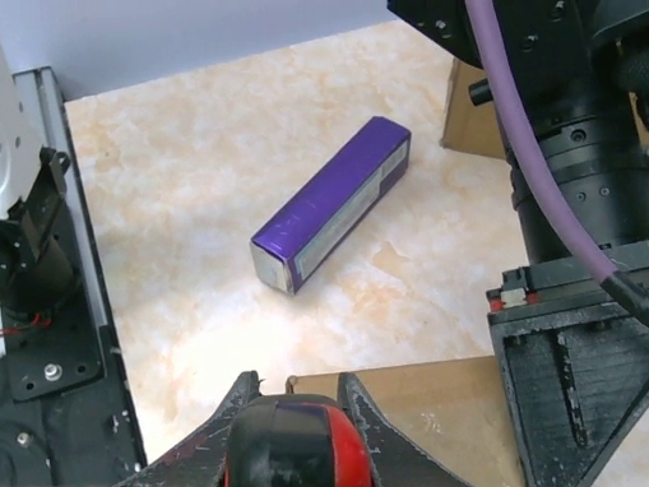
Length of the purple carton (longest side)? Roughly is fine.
191 millimetres
